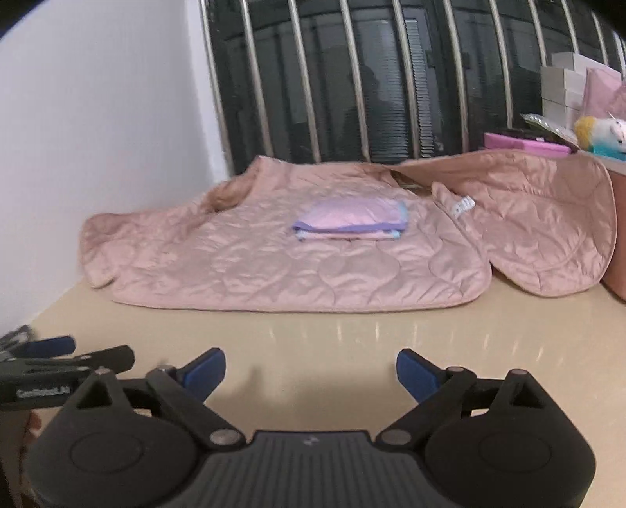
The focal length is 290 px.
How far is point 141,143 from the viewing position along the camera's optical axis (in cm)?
61.3

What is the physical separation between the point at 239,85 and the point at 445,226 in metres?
0.78

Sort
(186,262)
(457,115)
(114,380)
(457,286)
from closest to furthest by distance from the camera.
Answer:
1. (114,380)
2. (457,286)
3. (186,262)
4. (457,115)

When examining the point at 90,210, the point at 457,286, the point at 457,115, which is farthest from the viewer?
the point at 457,115

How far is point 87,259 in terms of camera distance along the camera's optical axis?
487 millimetres

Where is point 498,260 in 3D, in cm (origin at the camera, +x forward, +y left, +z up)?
(27.5, -20.5, 2.7)

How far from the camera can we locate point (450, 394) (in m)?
0.08

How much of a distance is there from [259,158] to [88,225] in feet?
1.52

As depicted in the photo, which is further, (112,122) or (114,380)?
(112,122)

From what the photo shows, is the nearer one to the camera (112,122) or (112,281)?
(112,281)

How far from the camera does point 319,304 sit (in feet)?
0.91

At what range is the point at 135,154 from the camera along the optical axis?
1.975 ft

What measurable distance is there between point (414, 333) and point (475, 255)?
0.439 feet

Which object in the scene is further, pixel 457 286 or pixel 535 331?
pixel 457 286

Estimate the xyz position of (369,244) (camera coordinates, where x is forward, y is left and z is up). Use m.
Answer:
(0.373, -0.074, 0.052)

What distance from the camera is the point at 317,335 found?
24.8 centimetres

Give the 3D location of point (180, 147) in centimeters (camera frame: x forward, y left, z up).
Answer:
(76.4, 40.4, 42.3)

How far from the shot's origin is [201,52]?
2.272ft

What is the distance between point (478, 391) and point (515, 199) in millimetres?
465

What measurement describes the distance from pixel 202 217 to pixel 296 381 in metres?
0.49

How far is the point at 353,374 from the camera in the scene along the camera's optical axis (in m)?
0.20

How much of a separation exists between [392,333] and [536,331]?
13.5 cm

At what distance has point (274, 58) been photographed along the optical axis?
25.33 inches
